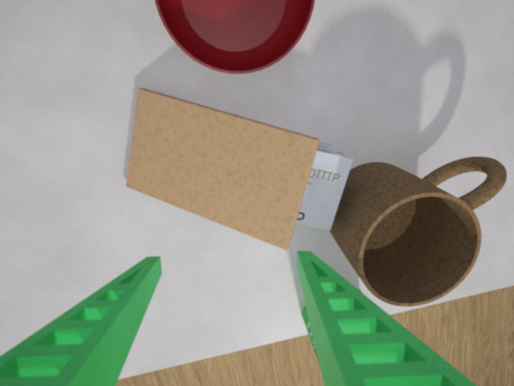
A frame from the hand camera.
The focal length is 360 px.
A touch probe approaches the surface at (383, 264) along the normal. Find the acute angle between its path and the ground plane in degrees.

1

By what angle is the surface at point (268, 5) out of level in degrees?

0

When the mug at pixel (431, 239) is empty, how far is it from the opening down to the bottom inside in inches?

2.6

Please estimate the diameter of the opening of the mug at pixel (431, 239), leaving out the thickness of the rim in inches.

2.7

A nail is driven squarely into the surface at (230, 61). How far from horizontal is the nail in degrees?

38

